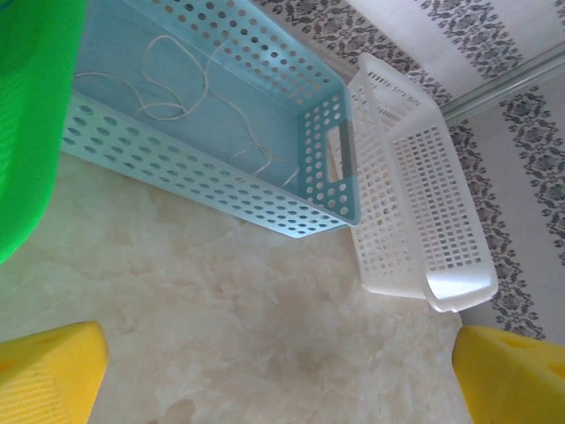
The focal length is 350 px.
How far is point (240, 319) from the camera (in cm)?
32.6
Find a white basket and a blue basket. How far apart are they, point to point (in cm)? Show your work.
White basket: at (428, 214), depth ≈ 61.0 cm
Blue basket: at (293, 99), depth ≈ 46.6 cm
Gap across the image ≈ 28.9 cm
Depth gap = 61.0 - 46.6 = 14.4 cm
Straight-line distance = √(gap across the image² + depth gap²) = √(28.9² + 14.4²) = 32.3 cm
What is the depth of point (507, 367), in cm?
7.4
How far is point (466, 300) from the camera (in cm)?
43.1
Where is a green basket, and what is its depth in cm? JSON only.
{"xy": [40, 30], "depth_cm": 19.2}
